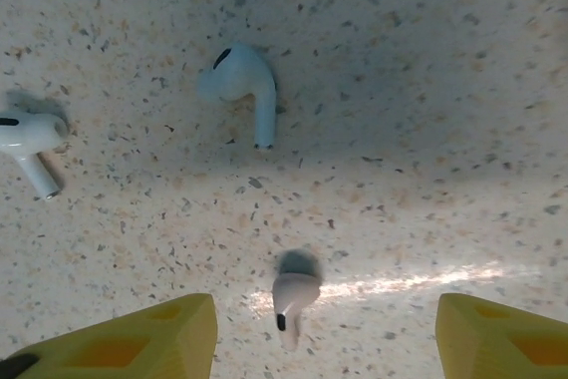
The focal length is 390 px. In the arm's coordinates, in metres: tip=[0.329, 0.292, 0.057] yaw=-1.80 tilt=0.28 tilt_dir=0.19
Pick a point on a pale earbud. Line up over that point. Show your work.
Pale earbud: pixel (242, 80)
Going straight down, the gripper lands at: (339, 243)
Error right in the picture ≈ -0.027 m
Error up in the picture ≈ 0.055 m
Picture right, in the arm's axes = (cos(yaw), sin(yaw)) = (cos(-1.80), sin(-1.80)) = (-0.227, -0.974)
Picture up, in the arm's axes = (-sin(yaw), cos(yaw)) = (0.974, -0.227)
Move = error right · picture right + error up · picture up = -0.027 · (-0.227, -0.974) + 0.055 · (0.974, -0.227) = (0.060, 0.014) m
New position = tip + move = (0.329, 0.292) + (0.060, 0.014) = (0.389, 0.306) m
Distance to move = √(0.060² + 0.014²) = 0.062 m
Already lined up (within 0.02 m)? 0.062 ≥ 0.02, so no
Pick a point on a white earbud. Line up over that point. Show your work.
White earbud: pixel (25, 137)
Going straight down, the gripper lands at: (339, 243)
Error right in the picture ≈ -0.102 m
Error up in the picture ≈ 0.039 m
Picture right, in the arm's axes = (cos(yaw), sin(yaw)) = (cos(-1.80), sin(-1.80)) = (-0.227, -0.974)
Picture up, in the arm's axes = (-sin(yaw), cos(yaw)) = (0.974, -0.227)
Move = error right · picture right + error up · picture up = -0.102 · (-0.227, -0.974) + 0.039 · (0.974, -0.227) = (0.061, 0.090) m
New position = tip + move = (0.329, 0.292) + (0.061, 0.090) = (0.390, 0.382) m
Distance to move = √(0.061² + 0.090²) = 0.109 m
Already lined up (within 0.02 m)? 0.109 ≥ 0.02, so no
